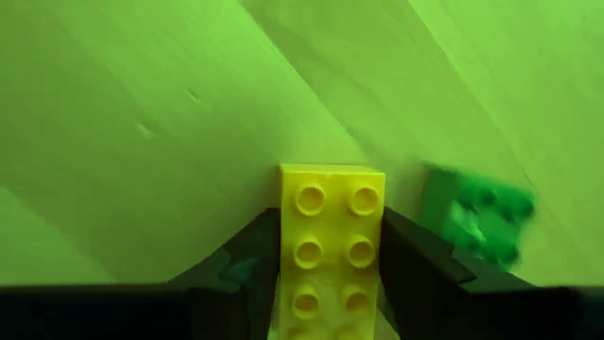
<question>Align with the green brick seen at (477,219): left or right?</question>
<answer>right</answer>
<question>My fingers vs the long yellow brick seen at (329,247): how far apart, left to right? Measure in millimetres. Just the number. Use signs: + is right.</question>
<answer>-2</answer>
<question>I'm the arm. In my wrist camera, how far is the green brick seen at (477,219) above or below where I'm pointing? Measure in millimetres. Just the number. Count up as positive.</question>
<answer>6</answer>
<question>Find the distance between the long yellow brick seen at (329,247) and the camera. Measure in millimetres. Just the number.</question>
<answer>93</answer>
